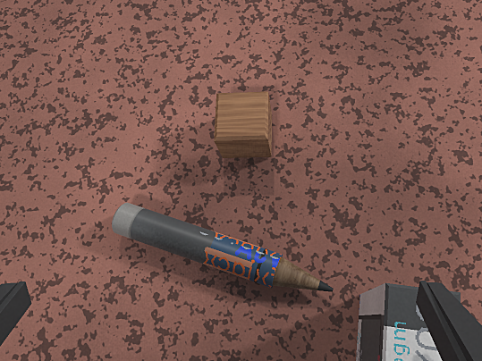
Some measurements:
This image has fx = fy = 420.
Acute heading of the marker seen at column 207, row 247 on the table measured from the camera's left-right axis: 20°
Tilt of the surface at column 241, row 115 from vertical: 90°
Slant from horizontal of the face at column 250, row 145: 90°
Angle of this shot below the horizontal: 70°
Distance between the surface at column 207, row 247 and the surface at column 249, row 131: 0.050 m
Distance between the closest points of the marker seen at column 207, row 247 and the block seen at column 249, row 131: 0.034 m
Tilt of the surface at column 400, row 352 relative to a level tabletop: 0°
